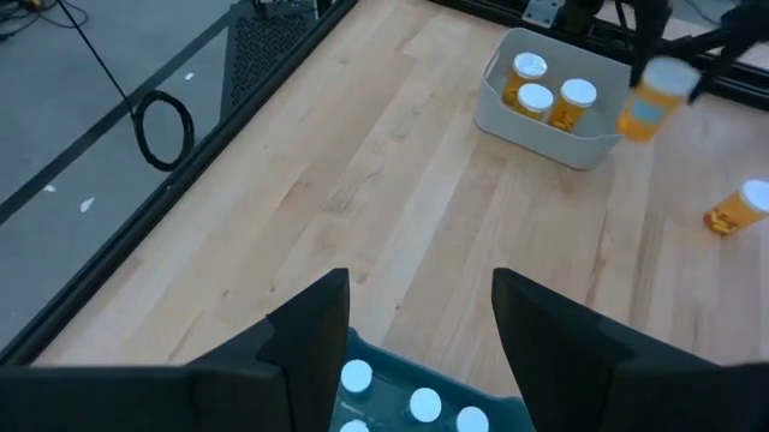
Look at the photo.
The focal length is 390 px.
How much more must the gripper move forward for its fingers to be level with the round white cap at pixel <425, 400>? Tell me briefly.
About 15.7 cm.
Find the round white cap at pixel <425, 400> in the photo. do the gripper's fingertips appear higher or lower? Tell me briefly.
The gripper's fingertips are higher in the photo.
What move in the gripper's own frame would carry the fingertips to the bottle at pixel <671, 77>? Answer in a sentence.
It needs 24.1 cm to the right, 5.8 cm up and 27.0 cm forward.
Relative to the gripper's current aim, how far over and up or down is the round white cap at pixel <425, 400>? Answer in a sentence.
Shift it 2.2 cm to the right and 19.8 cm down.
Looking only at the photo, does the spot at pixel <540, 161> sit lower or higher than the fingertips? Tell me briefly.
In the photo, the spot at pixel <540, 161> appears higher than the fingertips.
